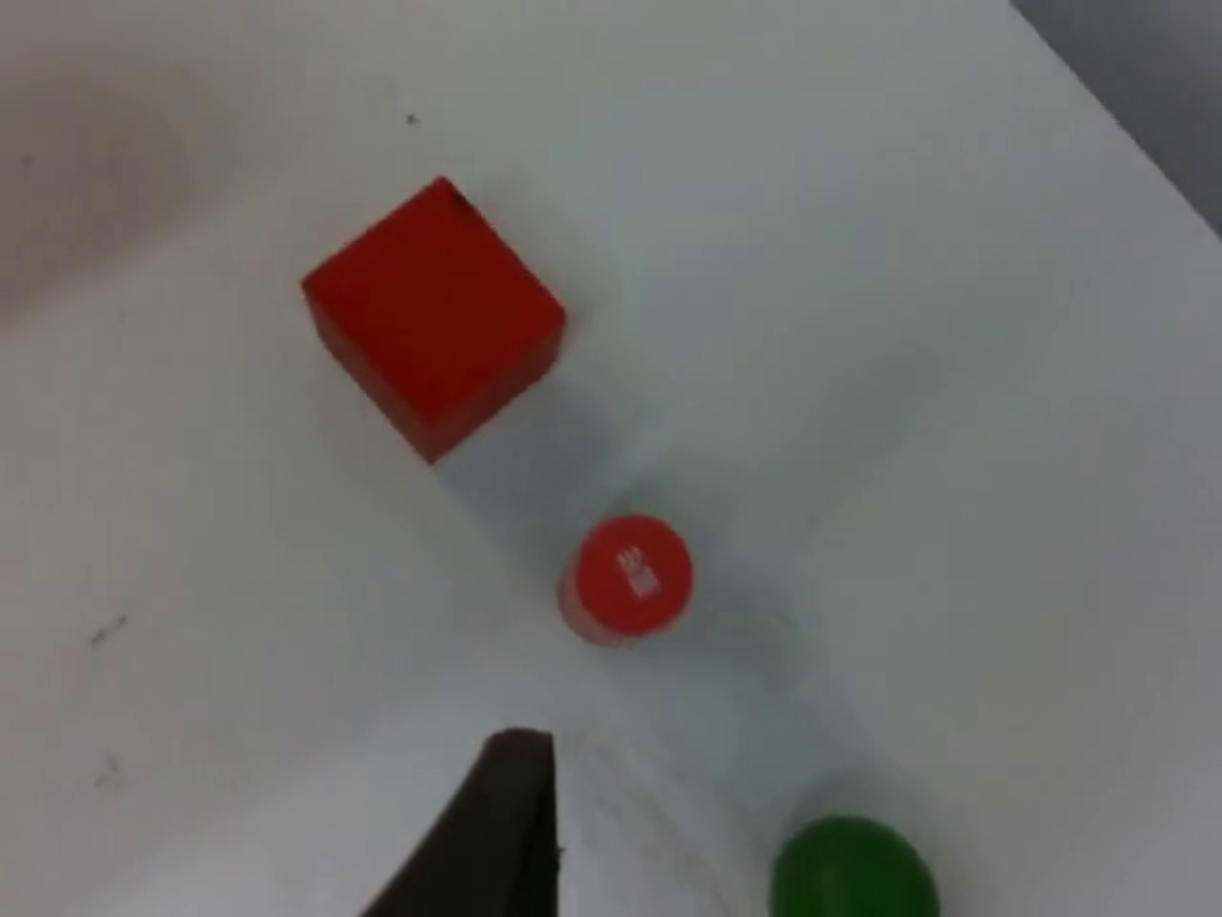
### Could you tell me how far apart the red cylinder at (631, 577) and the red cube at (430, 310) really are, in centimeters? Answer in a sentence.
The red cylinder at (631, 577) and the red cube at (430, 310) are 8.7 centimetres apart.

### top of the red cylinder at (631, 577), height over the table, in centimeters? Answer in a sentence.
The top of the red cylinder at (631, 577) is 6.1 centimetres above the table.

